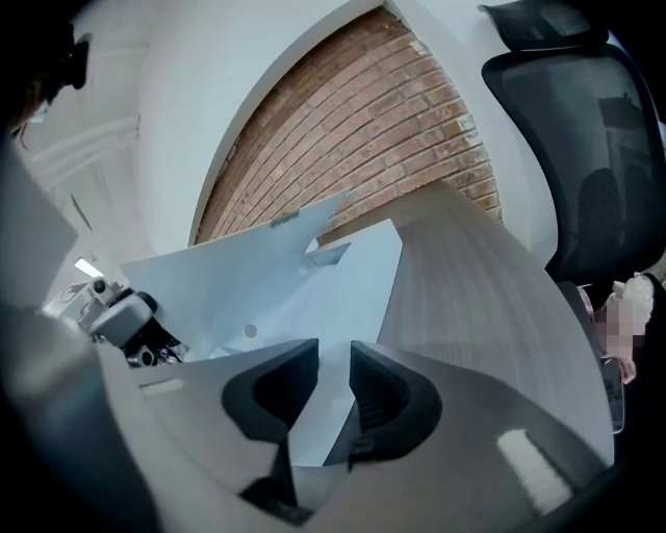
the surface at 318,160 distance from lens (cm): 57.9
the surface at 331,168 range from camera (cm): 58.2
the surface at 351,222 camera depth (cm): 67.4
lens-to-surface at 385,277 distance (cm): 19.9
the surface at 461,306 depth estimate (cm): 12.9
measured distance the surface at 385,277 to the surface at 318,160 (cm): 59.8
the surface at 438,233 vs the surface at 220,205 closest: surface at 438,233
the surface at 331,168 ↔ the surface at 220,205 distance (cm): 89.3
